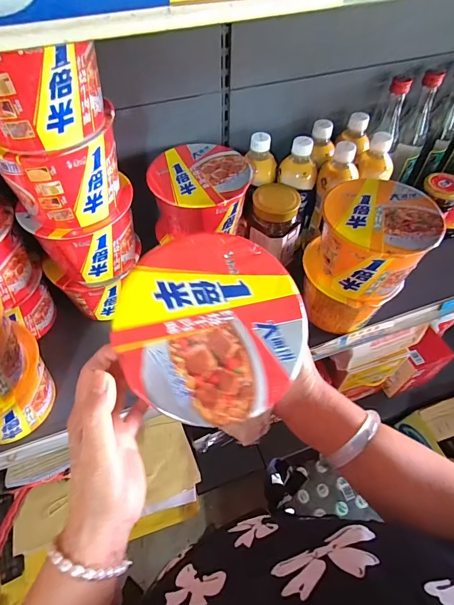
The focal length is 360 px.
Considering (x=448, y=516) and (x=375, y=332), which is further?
(x=375, y=332)

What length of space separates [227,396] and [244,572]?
10.8cm

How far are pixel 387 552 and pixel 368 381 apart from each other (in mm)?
810

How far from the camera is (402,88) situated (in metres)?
0.54

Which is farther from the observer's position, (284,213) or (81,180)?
(284,213)

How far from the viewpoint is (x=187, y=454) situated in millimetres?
833

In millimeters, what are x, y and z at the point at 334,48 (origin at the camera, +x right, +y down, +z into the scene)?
(194, -461, 643)

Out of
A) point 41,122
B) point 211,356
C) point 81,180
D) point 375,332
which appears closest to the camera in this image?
point 211,356

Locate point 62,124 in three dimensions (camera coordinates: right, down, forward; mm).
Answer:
(-148, -161, 318)

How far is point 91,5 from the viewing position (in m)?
0.14

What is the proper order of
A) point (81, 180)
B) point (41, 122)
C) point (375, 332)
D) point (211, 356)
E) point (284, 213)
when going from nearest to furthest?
point (211, 356), point (41, 122), point (81, 180), point (284, 213), point (375, 332)

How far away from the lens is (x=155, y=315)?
0.883 feet

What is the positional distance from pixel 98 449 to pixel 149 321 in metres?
0.09

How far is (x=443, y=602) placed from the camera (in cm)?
17.6

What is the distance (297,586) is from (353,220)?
0.37 m

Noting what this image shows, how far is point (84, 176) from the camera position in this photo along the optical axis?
37.0cm

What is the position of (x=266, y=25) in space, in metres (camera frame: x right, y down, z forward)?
(0.072, -0.509, 0.651)

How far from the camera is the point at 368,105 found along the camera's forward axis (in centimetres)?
57.1

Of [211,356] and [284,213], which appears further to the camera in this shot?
[284,213]

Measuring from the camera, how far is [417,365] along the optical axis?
95.4 centimetres

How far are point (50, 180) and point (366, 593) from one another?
404 millimetres

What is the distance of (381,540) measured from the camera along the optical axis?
21.9cm

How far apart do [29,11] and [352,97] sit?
546 mm
